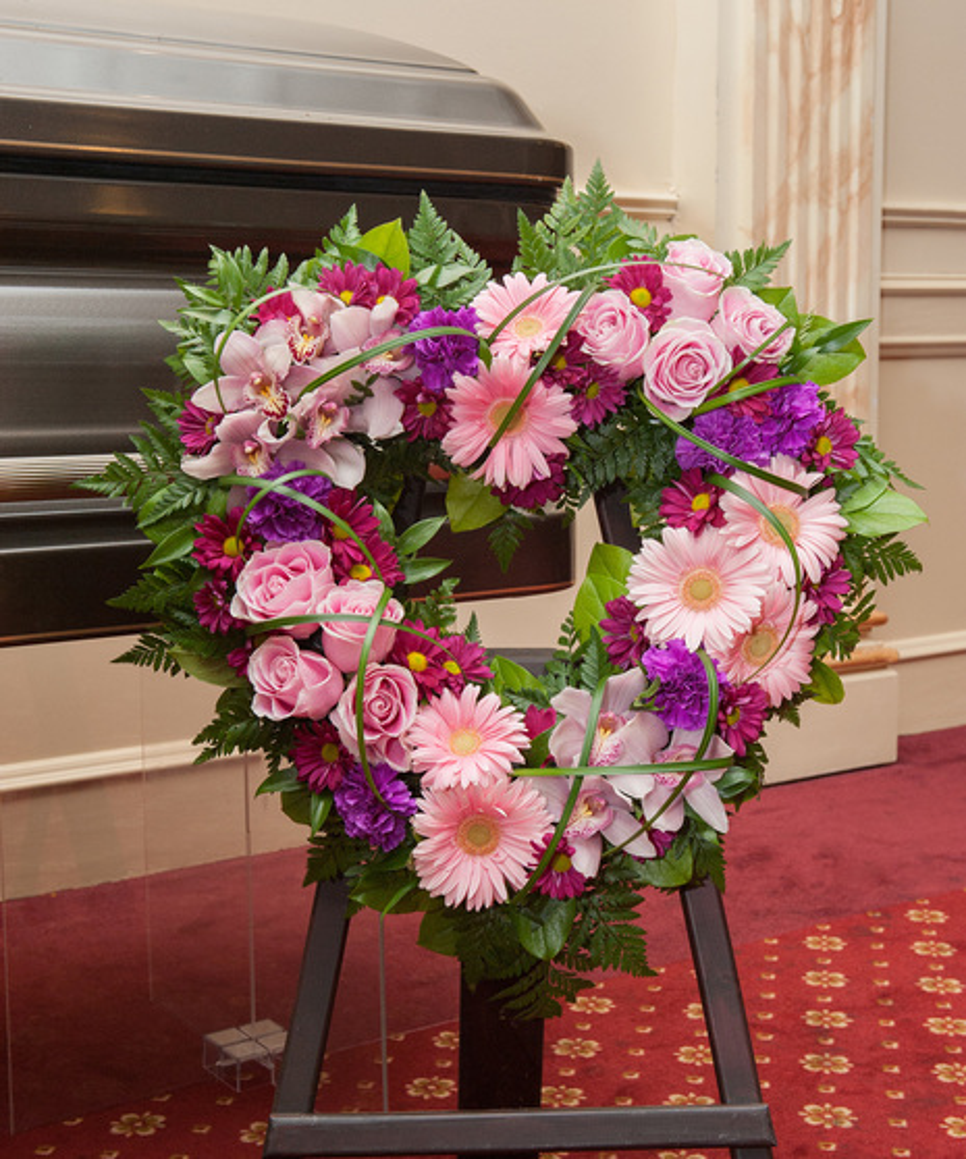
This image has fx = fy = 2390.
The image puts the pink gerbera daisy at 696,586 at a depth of 1.77 metres.
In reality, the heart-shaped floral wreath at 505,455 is 0.61 metres wide.
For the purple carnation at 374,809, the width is 0.06 metres.
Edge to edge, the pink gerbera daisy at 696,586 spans 0.10 metres.
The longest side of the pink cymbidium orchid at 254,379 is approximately 0.09 metres.
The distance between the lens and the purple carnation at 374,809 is 1.72 metres.
